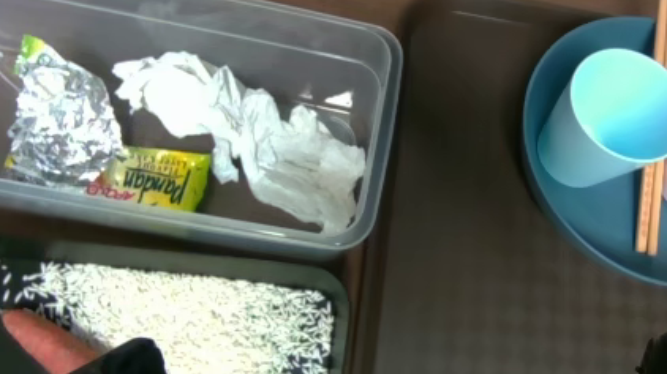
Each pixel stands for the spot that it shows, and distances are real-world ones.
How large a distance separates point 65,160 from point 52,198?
0.275 feet

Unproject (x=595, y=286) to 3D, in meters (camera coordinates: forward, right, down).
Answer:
(0.340, 0.183, 0.070)

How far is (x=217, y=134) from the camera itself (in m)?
0.351

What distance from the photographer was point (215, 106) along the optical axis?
336mm

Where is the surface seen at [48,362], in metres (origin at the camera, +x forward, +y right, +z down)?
(0.311, -0.158, 0.099)

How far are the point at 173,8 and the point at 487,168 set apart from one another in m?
0.231

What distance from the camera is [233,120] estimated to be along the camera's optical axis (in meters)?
0.337

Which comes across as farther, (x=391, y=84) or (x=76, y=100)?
(x=76, y=100)

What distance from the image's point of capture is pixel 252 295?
336 millimetres

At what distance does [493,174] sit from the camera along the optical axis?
0.366m

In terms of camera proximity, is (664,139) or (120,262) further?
(120,262)

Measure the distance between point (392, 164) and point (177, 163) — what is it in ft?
0.476

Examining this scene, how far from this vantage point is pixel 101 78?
36.6 centimetres

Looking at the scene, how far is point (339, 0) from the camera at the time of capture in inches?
16.34

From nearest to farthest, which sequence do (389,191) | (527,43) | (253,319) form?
(253,319)
(389,191)
(527,43)

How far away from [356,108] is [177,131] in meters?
0.122

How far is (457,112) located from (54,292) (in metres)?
0.294

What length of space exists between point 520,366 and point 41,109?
35.0 cm

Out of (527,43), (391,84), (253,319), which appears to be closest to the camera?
(391,84)

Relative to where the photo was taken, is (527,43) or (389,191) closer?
(389,191)

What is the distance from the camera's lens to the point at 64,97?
347mm

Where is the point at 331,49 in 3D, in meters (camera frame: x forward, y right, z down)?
(0.310, -0.001, -0.082)

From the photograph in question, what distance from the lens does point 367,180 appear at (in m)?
0.267
